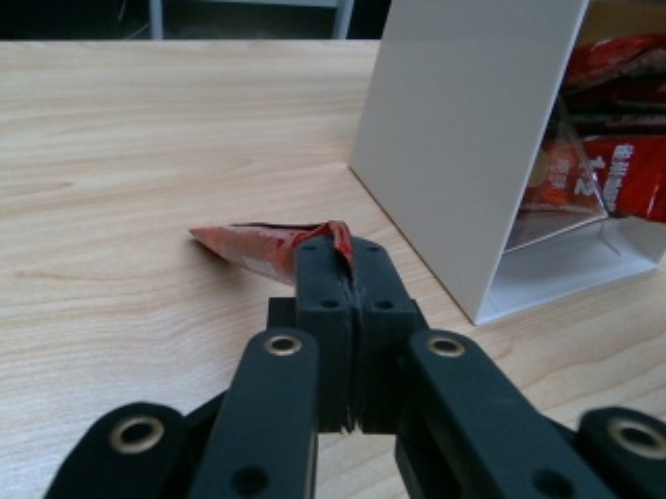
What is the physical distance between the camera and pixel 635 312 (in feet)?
0.792

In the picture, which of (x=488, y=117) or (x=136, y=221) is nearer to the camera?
(x=488, y=117)

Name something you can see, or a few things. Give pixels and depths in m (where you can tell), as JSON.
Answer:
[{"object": "white dispenser box", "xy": [463, 134], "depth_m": 0.194}, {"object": "pinched packet", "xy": [261, 248]}]

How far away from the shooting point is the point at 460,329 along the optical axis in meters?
0.208

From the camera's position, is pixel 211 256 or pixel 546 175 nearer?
pixel 546 175

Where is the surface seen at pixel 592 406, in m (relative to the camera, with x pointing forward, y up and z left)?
(0.194, -0.064, -0.105)

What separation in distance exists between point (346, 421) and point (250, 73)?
1.046ft

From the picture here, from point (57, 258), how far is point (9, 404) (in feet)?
0.218

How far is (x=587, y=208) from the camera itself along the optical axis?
0.161m

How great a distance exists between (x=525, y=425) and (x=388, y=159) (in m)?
0.199

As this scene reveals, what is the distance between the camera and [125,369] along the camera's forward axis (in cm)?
15.8

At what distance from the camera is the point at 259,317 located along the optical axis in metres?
0.187

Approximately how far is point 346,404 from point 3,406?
0.127 metres

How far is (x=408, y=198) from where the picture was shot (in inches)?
9.23

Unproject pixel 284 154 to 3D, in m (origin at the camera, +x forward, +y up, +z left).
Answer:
(0.277, 0.058, 0.031)

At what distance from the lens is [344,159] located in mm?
287

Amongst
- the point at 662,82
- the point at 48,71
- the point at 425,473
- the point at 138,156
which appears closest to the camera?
the point at 425,473

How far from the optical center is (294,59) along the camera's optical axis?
0.380 metres
